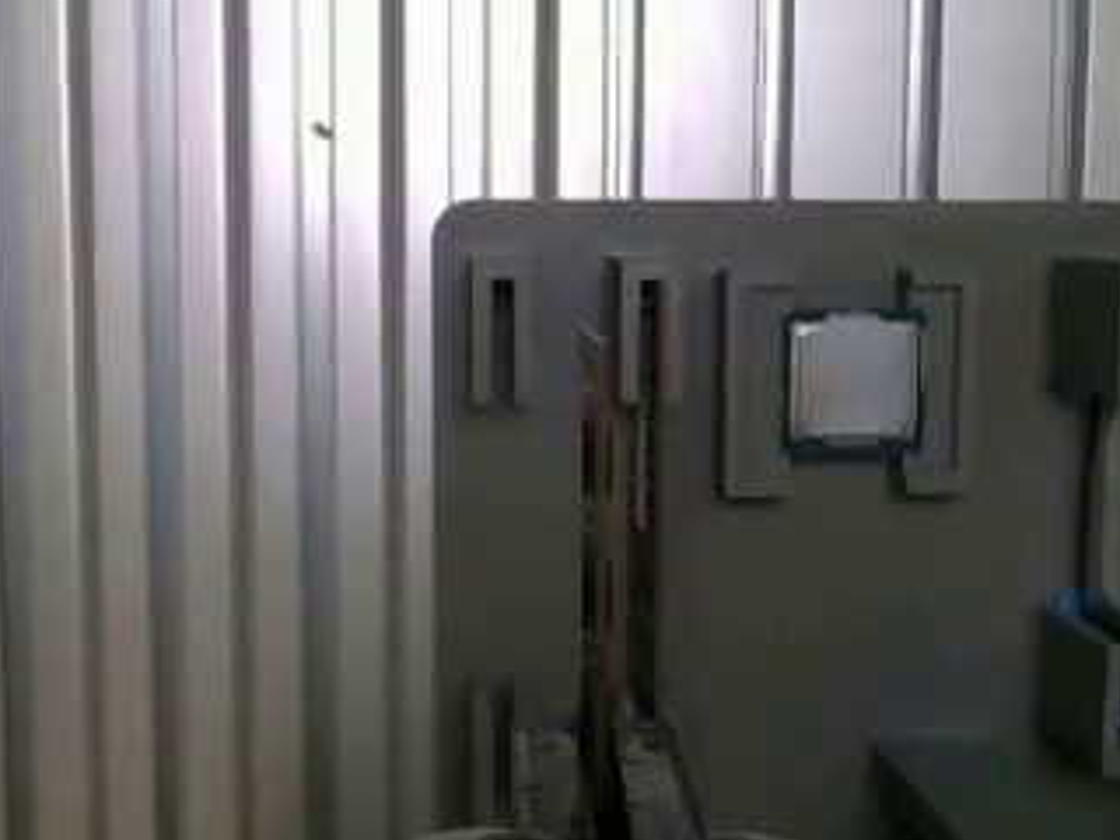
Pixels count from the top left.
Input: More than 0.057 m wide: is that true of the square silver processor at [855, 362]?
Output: no
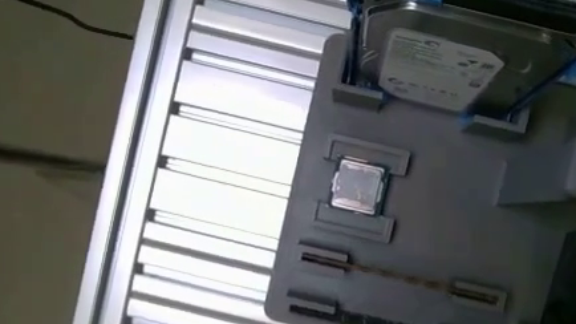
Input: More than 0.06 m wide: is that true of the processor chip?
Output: no
